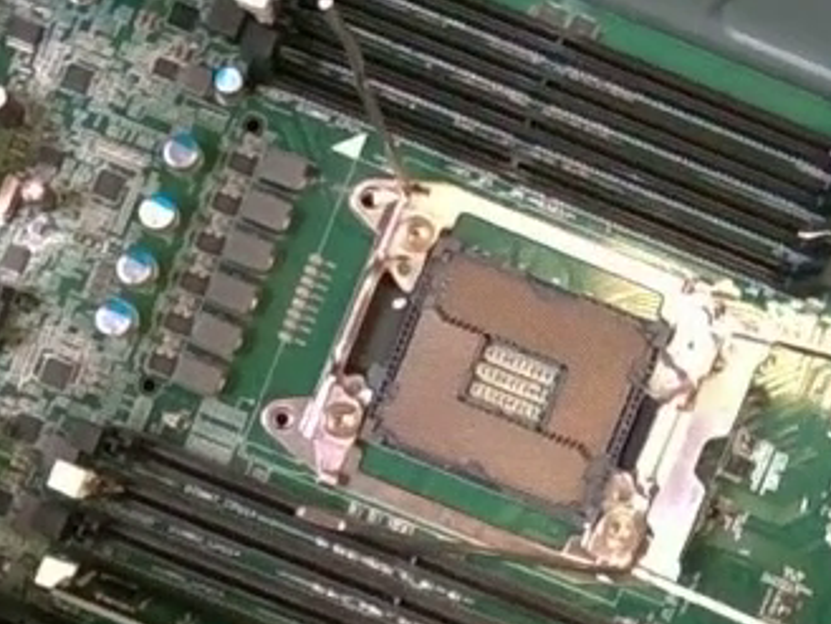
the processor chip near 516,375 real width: 2.3 inches
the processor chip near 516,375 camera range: 9.3 inches
